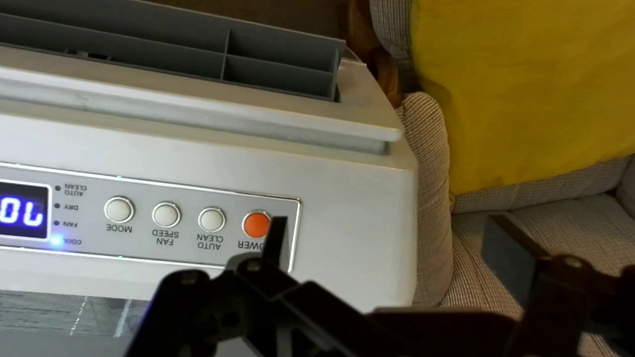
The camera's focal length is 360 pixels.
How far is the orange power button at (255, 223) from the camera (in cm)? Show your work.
Actual size ≈ 1.6 cm
Opposite edges: (254, 237), (257, 211)
Size in pixels = √((257 - 254)² + (237 - 211)²) = 26 px
Distance = focal length · actual size / size in pixels = 360 · 1.6 / 26 = 22.2 cm
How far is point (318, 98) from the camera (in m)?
0.268
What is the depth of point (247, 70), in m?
0.265
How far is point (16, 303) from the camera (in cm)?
24.7
